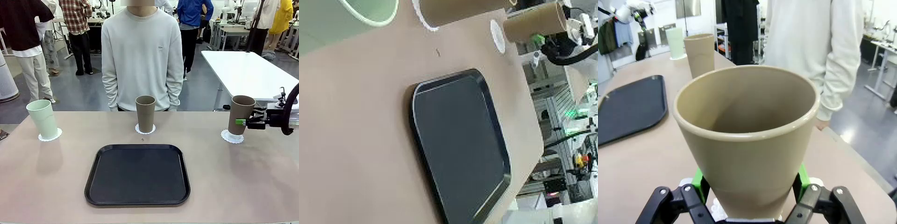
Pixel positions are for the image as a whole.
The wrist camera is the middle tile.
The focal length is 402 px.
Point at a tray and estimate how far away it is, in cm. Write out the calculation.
Location: (462, 151)
Endpoints: (440, 79), (484, 222)
Size in the image = sqrt((484 - 440)^2 + (222 - 79)^2) = 150 px
Actual size: about 26.4 cm
Distance from the camera = focal length * actual size / size in the image = 402 * 26.4 / 150 = 70.8 cm
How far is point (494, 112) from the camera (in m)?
0.871
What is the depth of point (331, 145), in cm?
42.3
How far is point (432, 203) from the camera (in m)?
0.590
